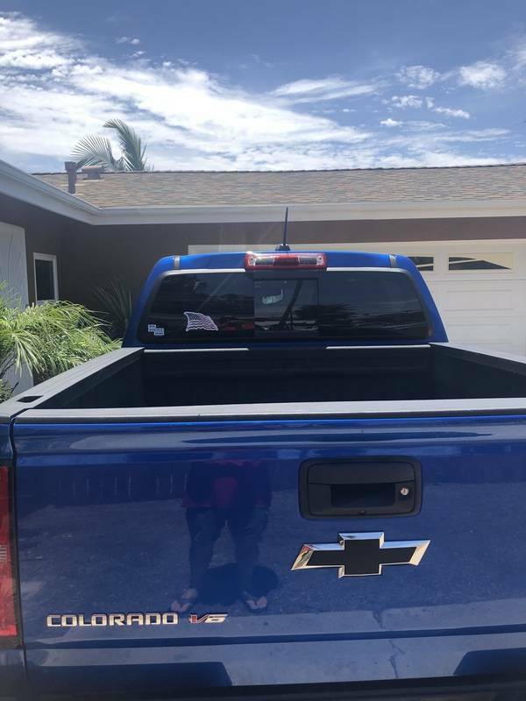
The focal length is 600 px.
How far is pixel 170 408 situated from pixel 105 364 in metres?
1.06

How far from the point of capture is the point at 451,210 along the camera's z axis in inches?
410

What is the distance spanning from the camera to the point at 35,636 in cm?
146

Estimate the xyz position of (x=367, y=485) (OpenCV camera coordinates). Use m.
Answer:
(0.27, 0.35, 1.53)

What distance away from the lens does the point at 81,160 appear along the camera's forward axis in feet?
80.3

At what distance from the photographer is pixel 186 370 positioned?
11.2 feet

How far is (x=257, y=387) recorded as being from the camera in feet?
11.3

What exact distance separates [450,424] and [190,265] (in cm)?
238

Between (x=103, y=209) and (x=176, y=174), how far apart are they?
3.56 metres

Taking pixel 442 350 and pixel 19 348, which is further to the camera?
pixel 19 348

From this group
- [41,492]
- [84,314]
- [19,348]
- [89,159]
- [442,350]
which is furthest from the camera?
[89,159]

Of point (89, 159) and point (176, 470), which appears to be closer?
point (176, 470)

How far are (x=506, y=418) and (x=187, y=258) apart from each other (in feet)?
8.13

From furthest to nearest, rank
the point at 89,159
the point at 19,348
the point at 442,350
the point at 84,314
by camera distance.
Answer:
the point at 89,159 → the point at 84,314 → the point at 19,348 → the point at 442,350

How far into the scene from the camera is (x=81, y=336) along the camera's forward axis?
6.90 meters

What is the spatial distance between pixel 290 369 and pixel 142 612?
2.12 meters

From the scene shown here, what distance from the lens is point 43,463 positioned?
4.74ft

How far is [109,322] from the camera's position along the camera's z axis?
11.0 metres

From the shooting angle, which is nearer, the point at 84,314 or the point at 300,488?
the point at 300,488

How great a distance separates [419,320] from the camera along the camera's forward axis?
3553mm

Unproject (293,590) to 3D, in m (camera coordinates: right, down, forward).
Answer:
(0.08, 0.60, 1.49)

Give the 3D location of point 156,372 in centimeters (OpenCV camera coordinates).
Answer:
(-61, 13, 341)

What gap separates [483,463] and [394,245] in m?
10.5
